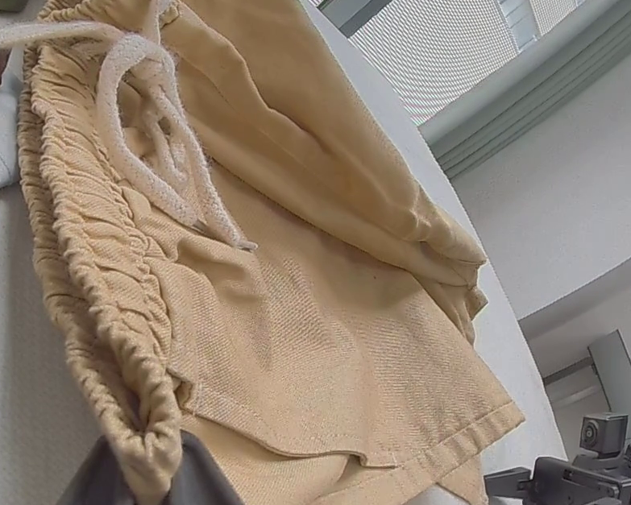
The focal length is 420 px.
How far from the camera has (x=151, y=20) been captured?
0.114m

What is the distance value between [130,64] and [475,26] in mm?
1844

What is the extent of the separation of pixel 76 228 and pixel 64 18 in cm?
7.6

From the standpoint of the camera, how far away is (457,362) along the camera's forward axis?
0.246 meters

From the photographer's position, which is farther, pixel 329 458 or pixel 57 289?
pixel 329 458

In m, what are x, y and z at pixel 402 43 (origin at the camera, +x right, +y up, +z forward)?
(0.373, 0.768, 1.555)

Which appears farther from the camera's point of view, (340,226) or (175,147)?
(340,226)

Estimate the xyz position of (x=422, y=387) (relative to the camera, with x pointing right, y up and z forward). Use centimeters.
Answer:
(5.8, -6.9, 22.6)

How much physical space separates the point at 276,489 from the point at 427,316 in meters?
0.177

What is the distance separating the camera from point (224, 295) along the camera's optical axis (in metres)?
0.135

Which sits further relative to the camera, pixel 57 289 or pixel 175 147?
pixel 175 147

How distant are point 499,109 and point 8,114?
2094mm

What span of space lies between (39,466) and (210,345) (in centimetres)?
5.3

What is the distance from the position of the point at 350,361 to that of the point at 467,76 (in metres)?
1.929

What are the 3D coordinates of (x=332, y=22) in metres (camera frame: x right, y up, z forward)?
(0.104, 0.781, 1.377)

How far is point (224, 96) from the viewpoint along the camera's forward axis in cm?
16.5

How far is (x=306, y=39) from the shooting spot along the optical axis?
17.4 centimetres

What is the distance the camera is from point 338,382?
17.8cm

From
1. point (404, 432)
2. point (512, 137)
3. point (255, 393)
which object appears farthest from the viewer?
point (512, 137)

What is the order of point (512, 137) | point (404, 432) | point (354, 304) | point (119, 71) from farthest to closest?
point (512, 137) > point (354, 304) > point (404, 432) > point (119, 71)

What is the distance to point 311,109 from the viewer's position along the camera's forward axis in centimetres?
18.5

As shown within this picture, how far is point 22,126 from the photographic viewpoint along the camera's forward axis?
91mm

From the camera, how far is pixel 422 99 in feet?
6.061
